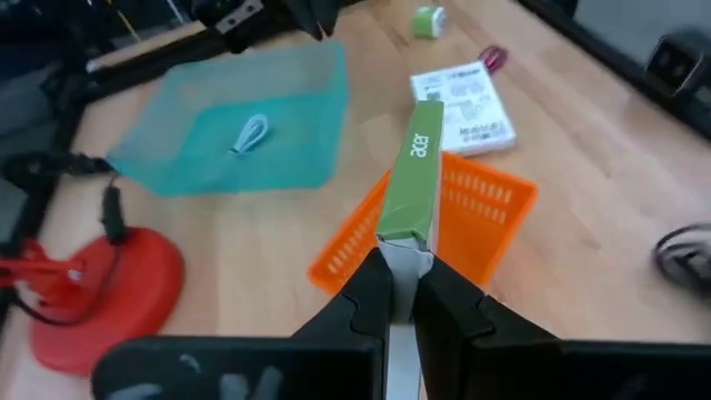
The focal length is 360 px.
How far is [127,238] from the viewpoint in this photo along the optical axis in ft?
1.214

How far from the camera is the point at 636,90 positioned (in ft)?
1.222

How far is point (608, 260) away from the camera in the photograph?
27.9 centimetres

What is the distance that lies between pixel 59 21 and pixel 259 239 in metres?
0.897

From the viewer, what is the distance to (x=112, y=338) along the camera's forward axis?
309 mm

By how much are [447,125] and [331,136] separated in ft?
0.407

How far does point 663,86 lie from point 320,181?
35.1 centimetres

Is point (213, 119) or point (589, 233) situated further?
point (213, 119)

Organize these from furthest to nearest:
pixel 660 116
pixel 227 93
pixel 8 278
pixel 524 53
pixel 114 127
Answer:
pixel 114 127
pixel 227 93
pixel 524 53
pixel 660 116
pixel 8 278

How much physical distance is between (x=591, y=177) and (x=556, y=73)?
15.5cm

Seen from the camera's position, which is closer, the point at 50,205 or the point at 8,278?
the point at 8,278

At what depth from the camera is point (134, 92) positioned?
0.617m

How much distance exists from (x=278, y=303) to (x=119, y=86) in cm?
55.0

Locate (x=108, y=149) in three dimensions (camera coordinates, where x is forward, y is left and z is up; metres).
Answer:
(0.532, 0.374, 0.081)

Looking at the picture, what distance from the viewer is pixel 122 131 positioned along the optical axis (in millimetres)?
553

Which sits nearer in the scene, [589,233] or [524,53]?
[589,233]

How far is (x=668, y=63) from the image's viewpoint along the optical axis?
335 millimetres

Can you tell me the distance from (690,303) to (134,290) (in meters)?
0.450

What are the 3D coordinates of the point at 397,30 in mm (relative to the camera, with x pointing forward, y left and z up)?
(545, -59, 264)

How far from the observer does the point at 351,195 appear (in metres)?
0.376

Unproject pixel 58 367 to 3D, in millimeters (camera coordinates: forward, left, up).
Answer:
(307, 259, -141)

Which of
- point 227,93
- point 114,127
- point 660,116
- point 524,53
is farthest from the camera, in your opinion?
point 114,127

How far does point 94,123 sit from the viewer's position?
0.585m
